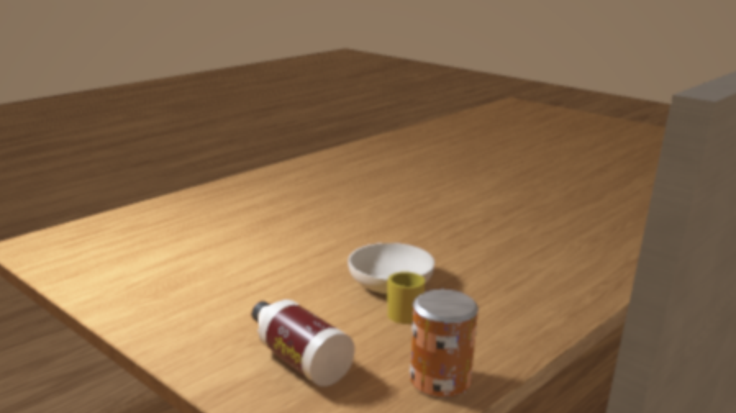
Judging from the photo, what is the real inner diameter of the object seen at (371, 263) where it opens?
Approx. 125 millimeters.
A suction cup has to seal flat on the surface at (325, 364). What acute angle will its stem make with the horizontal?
Approx. 0°.
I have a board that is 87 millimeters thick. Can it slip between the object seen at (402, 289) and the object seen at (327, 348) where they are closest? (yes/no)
Yes.
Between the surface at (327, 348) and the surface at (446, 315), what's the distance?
Approx. 146 millimeters.
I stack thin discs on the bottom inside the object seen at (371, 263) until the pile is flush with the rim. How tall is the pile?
Approx. 39 millimeters.
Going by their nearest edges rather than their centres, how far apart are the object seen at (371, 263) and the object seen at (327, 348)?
Approx. 138 millimeters.
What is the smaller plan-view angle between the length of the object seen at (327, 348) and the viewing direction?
Approx. 42°.
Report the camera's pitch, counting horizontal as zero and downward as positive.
Approx. 21°.
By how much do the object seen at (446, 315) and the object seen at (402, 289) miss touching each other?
Approx. 103 millimeters.
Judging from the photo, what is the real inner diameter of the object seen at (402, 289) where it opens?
Approx. 42 millimeters.
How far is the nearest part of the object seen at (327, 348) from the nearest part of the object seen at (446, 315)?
Approx. 68 millimeters.
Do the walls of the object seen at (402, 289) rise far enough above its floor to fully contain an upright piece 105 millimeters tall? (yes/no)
No.
